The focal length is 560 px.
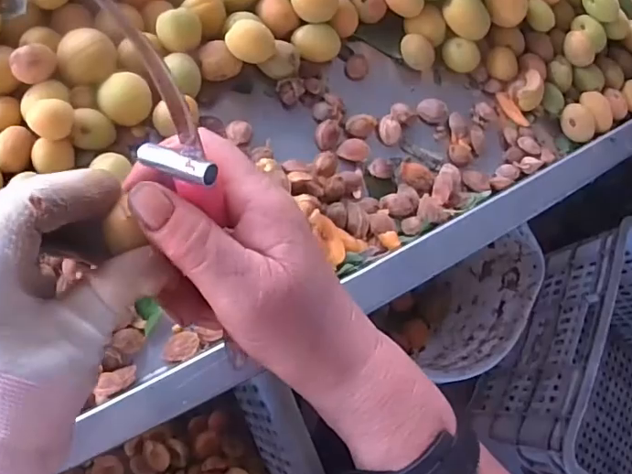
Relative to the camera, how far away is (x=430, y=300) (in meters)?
0.827

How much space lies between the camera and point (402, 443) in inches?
9.66

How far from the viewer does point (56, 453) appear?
0.644ft

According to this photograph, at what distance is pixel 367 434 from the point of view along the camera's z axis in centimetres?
24.6

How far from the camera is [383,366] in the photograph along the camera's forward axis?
0.245 m

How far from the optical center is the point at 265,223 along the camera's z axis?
0.222m

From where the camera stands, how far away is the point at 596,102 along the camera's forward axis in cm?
53.7

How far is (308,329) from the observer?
0.734 feet

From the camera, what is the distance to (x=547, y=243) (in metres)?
0.959
